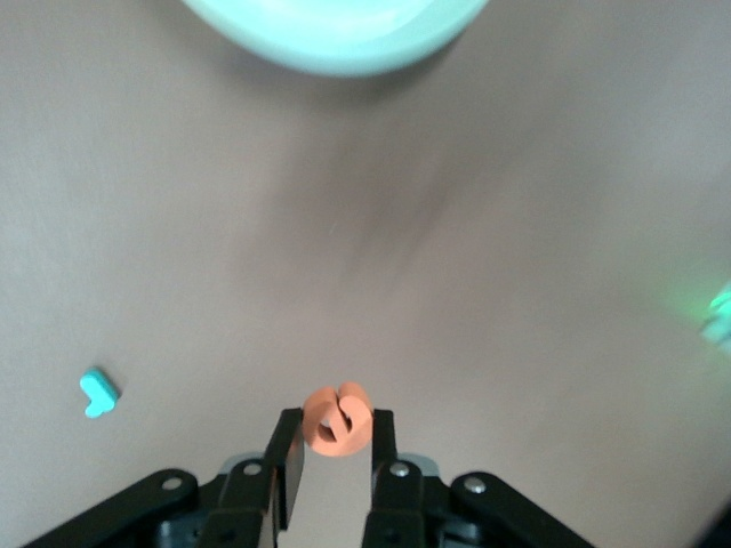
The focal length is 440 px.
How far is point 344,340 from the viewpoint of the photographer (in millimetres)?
290

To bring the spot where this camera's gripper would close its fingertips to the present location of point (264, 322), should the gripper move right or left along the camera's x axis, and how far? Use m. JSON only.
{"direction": "left", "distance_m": 0.052}

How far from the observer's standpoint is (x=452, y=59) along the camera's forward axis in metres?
0.246

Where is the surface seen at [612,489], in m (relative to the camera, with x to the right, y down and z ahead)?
(0.248, 0.217, 0.445)

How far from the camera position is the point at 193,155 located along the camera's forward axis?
22.5 cm

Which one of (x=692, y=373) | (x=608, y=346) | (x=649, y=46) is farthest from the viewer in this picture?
(x=692, y=373)

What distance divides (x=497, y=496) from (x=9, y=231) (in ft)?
0.798

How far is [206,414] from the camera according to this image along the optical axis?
0.279m

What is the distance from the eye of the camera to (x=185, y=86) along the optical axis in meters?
0.213

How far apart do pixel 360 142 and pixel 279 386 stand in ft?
0.529

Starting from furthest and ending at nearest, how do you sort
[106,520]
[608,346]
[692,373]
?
[692,373], [608,346], [106,520]

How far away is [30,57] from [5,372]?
0.526ft

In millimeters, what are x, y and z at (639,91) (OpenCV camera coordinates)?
(179, -122, 290)

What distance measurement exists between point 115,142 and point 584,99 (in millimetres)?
273

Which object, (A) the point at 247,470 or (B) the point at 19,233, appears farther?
(B) the point at 19,233

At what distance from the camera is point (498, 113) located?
26.6 centimetres

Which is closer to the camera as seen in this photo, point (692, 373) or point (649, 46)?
point (649, 46)

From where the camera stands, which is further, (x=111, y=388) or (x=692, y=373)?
(x=692, y=373)

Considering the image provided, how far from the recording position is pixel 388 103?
0.244 metres

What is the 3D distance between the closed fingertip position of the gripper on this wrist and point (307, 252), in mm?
124

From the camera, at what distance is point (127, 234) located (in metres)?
0.229

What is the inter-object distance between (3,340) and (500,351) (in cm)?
31.0

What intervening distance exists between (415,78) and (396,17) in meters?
0.033

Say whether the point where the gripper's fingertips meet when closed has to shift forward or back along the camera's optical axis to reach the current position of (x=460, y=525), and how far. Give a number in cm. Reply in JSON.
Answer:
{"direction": "back", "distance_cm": 6.0}

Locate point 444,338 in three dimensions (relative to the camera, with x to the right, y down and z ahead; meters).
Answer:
(0.054, 0.045, 0.314)

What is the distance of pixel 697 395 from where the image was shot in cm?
43.1

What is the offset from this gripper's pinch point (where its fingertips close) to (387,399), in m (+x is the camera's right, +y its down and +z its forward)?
(0.025, 0.029, 0.154)
